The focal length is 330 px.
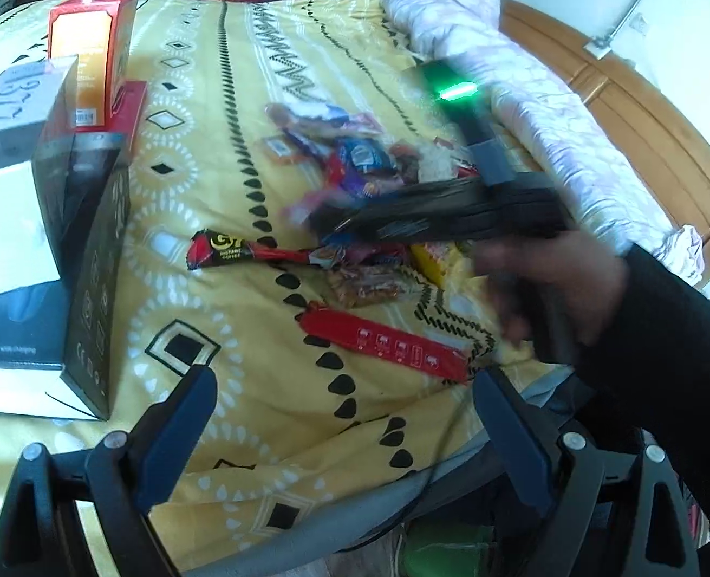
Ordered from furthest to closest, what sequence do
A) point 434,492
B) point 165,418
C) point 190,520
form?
point 434,492, point 190,520, point 165,418

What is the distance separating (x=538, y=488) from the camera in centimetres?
6.3

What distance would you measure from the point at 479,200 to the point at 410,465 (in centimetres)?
17.8

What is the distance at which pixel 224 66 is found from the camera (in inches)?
16.95

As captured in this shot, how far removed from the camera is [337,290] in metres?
0.262

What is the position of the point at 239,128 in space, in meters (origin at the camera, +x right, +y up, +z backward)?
(-0.138, 0.193, -0.352)

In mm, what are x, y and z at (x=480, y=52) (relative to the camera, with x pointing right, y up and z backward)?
(344, 628, -680)

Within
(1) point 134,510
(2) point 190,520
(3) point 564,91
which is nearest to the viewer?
(1) point 134,510

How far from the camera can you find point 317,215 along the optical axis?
0.778ft

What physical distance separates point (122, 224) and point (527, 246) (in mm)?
273

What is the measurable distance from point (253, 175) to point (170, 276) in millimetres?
150

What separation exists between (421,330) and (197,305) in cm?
16.9

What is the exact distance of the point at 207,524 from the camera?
0.461 ft

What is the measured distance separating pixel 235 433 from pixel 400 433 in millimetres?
111

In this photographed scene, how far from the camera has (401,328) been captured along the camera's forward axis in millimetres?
255

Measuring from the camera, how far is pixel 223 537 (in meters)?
0.142

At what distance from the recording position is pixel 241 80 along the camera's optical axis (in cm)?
42.2

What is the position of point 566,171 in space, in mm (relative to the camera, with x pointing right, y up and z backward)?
(394, 213, -497)

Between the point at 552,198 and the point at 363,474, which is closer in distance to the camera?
the point at 552,198

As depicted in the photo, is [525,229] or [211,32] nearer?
[525,229]

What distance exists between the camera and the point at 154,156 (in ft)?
0.862

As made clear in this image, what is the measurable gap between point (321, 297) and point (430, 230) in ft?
0.364

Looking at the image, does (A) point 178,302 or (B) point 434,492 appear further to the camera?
(B) point 434,492
